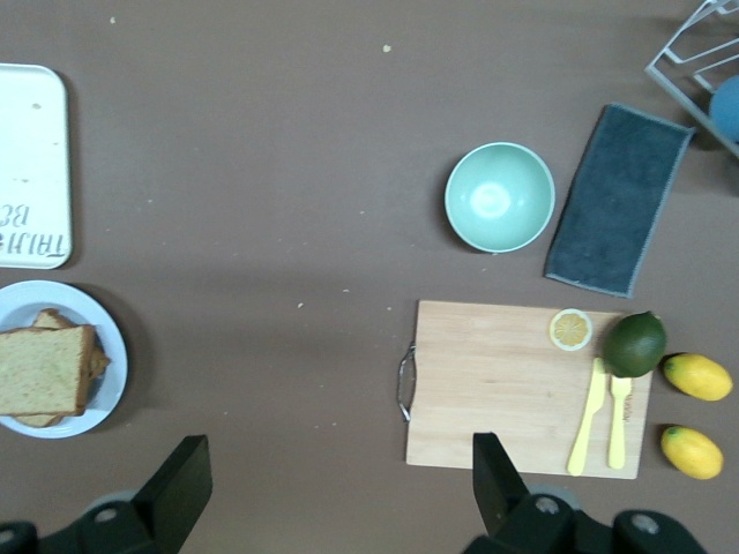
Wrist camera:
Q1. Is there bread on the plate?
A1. Yes, there are slices of bread on the plate.

Q2. what depth is the cutting board near (485, 387) at
(in centimeters) Roughly is fine. Return JSON.
A2. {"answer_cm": 62}

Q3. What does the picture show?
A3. A top-down view of a table with bread on a plate, a white tray, a teal bowl, a blue cloth, a rack, lemons, a green fruit and a cutting board with yellow utensils, with black gripper parts at the bottom edge.

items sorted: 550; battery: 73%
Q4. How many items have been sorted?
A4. 550 items have been sorted.

Q5. Along the viewing direction, how far away is the surface at (506, 178)? (in centimeters) Roughly is fine. Return JSON.
A5. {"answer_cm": 58}

Q6. Tell me how far into the scene the surface at (699, 103) sits, measured from the camera. (in centimeters) Roughly is fine. Return JSON.
A6. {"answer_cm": 58}

